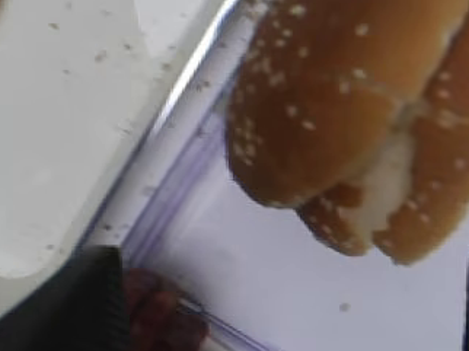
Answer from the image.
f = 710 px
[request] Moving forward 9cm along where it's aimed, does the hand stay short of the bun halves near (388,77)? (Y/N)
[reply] N
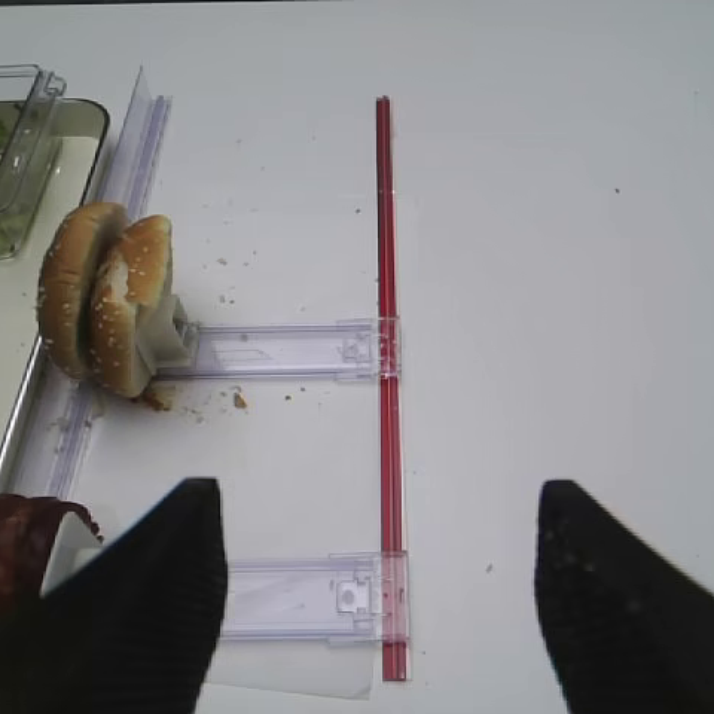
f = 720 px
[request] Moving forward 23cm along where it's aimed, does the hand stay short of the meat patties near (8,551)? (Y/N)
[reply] N
